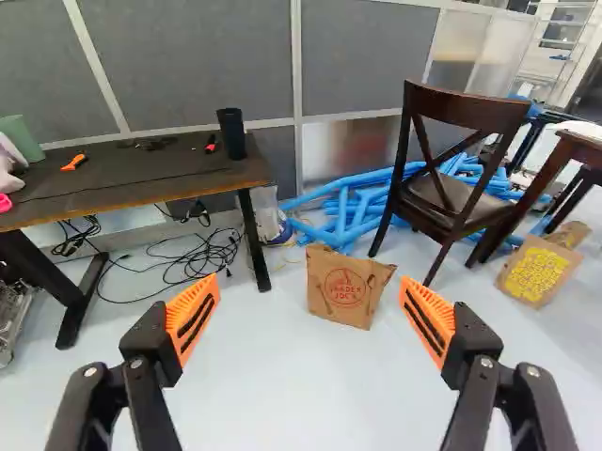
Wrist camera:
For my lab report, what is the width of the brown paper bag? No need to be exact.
Approx. 32 cm
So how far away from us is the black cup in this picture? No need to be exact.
Approx. 80 cm
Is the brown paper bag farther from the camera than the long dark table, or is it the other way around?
The brown paper bag
